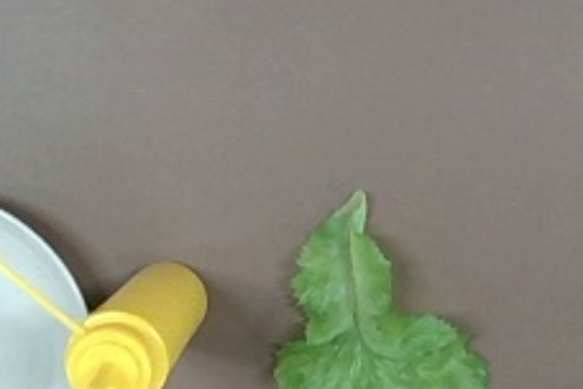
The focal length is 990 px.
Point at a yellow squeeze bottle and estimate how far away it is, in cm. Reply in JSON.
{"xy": [134, 336], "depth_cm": 44.2}
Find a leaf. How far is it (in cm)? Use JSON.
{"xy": [384, 387], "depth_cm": 57.7}
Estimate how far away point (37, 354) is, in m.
0.585
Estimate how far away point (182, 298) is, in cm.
53.0
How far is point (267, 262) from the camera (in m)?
0.585
